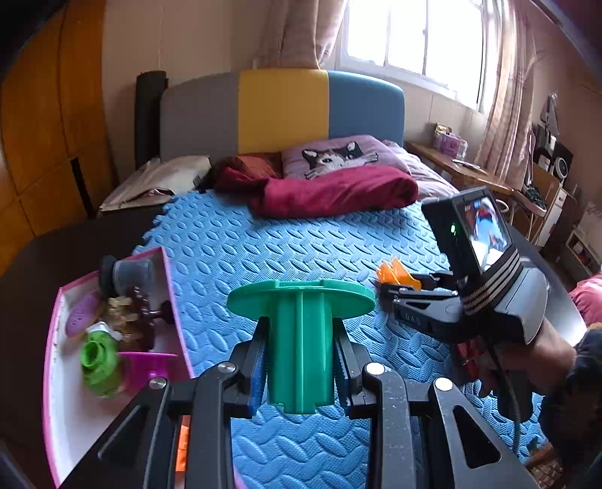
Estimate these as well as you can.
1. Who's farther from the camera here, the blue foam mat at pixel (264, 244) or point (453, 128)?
point (453, 128)
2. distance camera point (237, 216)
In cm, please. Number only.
38.1
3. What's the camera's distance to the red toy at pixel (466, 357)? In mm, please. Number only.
178
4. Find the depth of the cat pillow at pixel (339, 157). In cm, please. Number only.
73.2
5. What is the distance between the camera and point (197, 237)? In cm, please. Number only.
33.1
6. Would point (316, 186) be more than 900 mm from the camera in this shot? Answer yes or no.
No.
